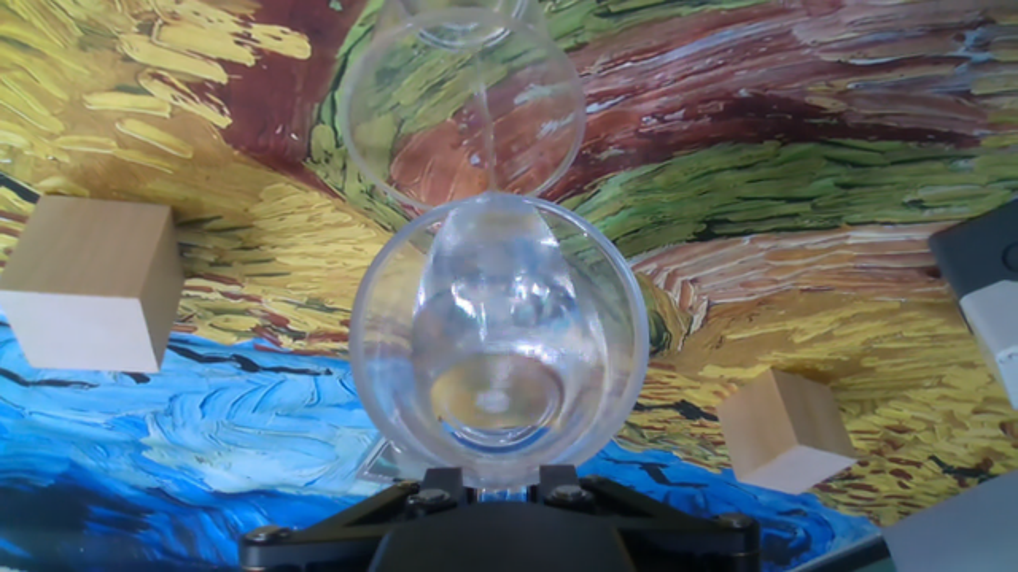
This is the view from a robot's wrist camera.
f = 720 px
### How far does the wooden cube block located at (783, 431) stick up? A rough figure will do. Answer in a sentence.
In this pose, the height of the wooden cube block located at (783, 431) is 6 centimeters.

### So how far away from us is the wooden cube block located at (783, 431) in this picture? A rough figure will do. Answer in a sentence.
From the lens, the wooden cube block located at (783, 431) is about 48 centimeters away.

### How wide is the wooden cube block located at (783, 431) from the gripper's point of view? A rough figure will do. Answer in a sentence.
The width of the wooden cube block located at (783, 431) is 8 centimeters.

